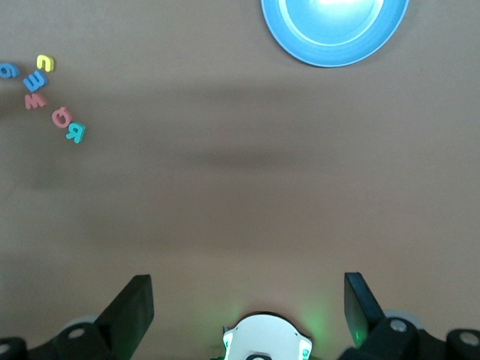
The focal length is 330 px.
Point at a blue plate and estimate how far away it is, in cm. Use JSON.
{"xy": [333, 8], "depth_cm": 45.7}
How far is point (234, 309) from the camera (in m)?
0.674
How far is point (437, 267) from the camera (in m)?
0.578
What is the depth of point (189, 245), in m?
0.633
